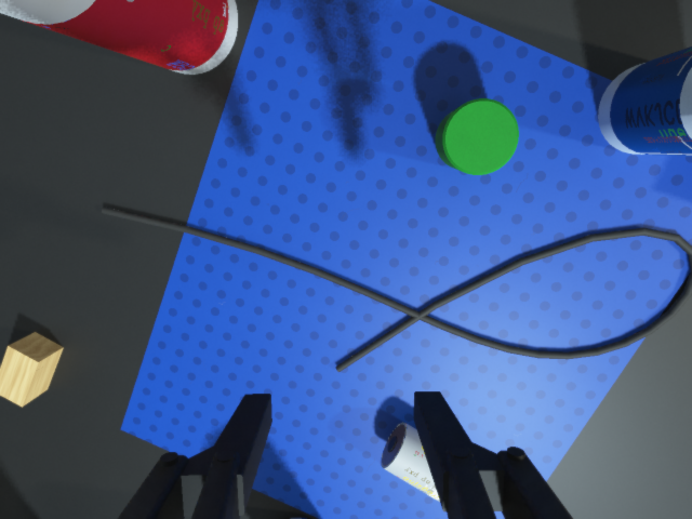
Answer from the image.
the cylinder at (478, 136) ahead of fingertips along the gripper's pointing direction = 7 cm.
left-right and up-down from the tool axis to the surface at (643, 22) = Right: 16 cm and up: 17 cm.
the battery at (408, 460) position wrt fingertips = Right: 4 cm, down: 9 cm and forward: 11 cm.
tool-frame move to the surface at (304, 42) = Left: 2 cm, up: 17 cm and forward: 12 cm.
